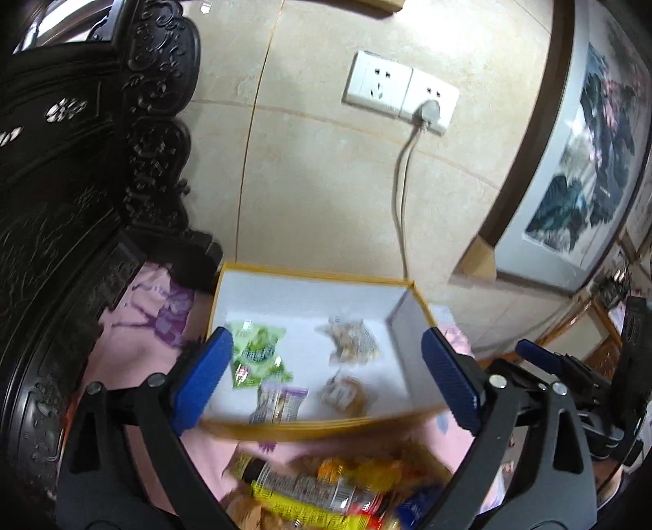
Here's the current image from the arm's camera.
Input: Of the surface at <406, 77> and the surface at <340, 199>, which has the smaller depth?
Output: the surface at <406, 77>
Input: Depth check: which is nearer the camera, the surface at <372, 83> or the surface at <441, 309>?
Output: the surface at <372, 83>
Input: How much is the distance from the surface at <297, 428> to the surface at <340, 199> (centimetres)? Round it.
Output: 35 cm
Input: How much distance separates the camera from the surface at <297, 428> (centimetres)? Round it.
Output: 19 cm
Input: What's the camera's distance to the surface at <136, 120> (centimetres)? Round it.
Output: 23 cm
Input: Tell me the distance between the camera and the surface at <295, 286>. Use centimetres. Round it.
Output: 39 cm
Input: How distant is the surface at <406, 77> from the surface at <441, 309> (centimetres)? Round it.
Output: 52 cm
